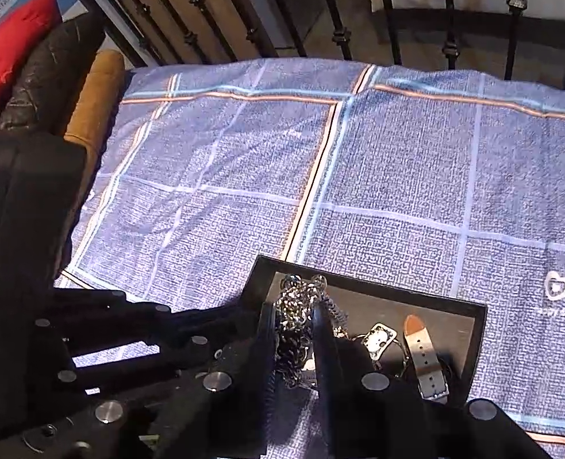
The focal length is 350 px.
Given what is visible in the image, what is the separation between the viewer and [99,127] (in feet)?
1.735

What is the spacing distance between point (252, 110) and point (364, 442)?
1.442ft

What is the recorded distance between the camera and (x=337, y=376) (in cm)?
8.4

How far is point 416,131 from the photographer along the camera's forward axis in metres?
0.352

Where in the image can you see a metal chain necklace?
(293, 339)

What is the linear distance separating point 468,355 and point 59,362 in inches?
10.91

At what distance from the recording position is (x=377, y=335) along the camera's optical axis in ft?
0.917

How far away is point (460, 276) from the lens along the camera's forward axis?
0.923ft

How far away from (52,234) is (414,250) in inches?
11.58

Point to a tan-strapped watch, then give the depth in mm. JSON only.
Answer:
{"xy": [425, 356], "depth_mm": 216}

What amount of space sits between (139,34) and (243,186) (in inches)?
34.75

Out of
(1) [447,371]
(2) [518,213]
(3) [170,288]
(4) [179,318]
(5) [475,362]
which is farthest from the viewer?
(3) [170,288]

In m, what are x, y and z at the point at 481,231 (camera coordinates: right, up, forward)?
(0.183, -0.002, 0.289)

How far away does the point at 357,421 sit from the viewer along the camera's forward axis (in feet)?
0.236

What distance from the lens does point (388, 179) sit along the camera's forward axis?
344 mm

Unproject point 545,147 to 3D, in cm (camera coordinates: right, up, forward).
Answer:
(27.3, 8.4, 28.6)

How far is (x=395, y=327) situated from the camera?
0.284 meters

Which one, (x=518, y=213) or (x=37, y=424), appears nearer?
(x=37, y=424)

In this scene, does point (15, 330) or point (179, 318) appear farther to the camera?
point (179, 318)
